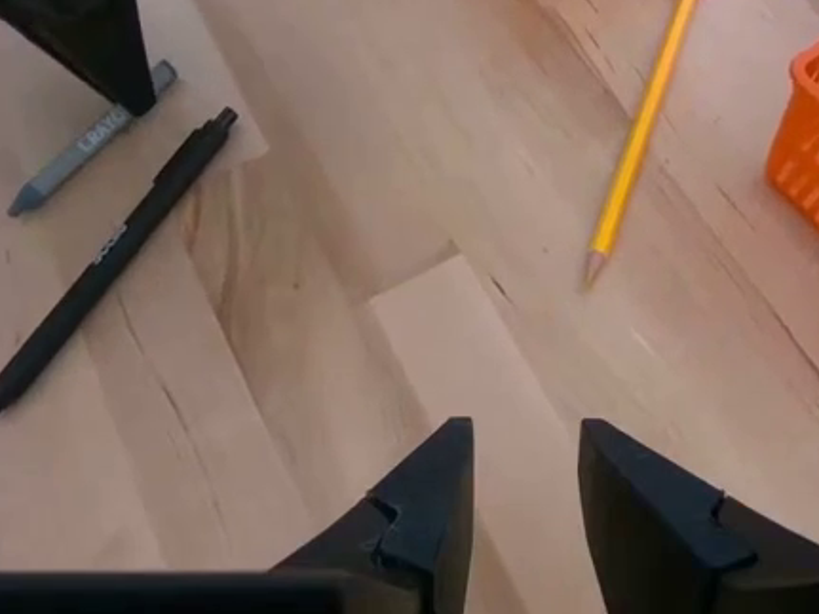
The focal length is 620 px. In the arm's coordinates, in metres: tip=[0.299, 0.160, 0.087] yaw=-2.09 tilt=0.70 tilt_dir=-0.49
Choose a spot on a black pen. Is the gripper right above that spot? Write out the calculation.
Black pen: at (202, 145)
Where the gripper would land: (513, 498)
Error right in the picture ≈ -0.122 m
Error up in the picture ≈ 0.135 m
Picture right, in the arm's axes = (cos(yaw), sin(yaw)) = (cos(-2.09), sin(-2.09)) = (-0.496, -0.868)
Picture up, in the arm's axes = (-sin(yaw), cos(yaw)) = (0.868, -0.496)
Move = error right × picture right + error up × picture up = -0.122 × (-0.496, -0.868) + 0.135 × (0.868, -0.496) = (0.178, 0.039) m
Goal = tip + move = (0.299, 0.160) + (0.178, 0.039) = (0.477, 0.199) m
Distance to move = √(0.178² + 0.039²) = 0.182 m
Lined up (within 0.02 m)? 0.182 ≥ 0.02, so no
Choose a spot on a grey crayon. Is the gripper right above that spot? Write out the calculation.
Grey crayon: at (101, 134)
Where the gripper would land: (513, 498)
Error right in the picture ≈ -0.166 m
Error up in the picture ≈ 0.143 m
Picture right, in the arm's axes = (cos(yaw), sin(yaw)) = (cos(-2.09), sin(-2.09)) = (-0.496, -0.868)
Picture up, in the arm's axes = (-sin(yaw), cos(yaw)) = (0.868, -0.496)
Move = error right × picture right + error up × picture up = -0.166 × (-0.496, -0.868) + 0.143 × (0.868, -0.496) = (0.206, 0.073) m
Goal = tip + move = (0.299, 0.160) + (0.206, 0.073) = (0.505, 0.233) m
Distance to move = √(0.206² + 0.073²) = 0.219 m
Lined up (within 0.02 m)? 0.219 ≥ 0.02, so no
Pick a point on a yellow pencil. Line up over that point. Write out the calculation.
Yellow pencil: at (637, 143)
Where the gripper would land: (513, 498)
Error right in the picture ≈ 0.052 m
Error up in the picture ≈ 0.139 m
Picture right, in the arm's axes = (cos(yaw), sin(yaw)) = (cos(-2.09), sin(-2.09)) = (-0.496, -0.868)
Picture up, in the arm's axes = (-sin(yaw), cos(yaw)) = (0.868, -0.496)
Move = error right × picture right + error up × picture up = 0.052 × (-0.496, -0.868) + 0.139 × (0.868, -0.496) = (0.095, -0.114) m
Goal = tip + move = (0.299, 0.160) + (0.095, -0.114) = (0.394, 0.046) m
Distance to move = √(0.095² + (-0.114)²) = 0.148 m
Lined up before the move (within 0.02 m)? 0.148 ≥ 0.02, so no
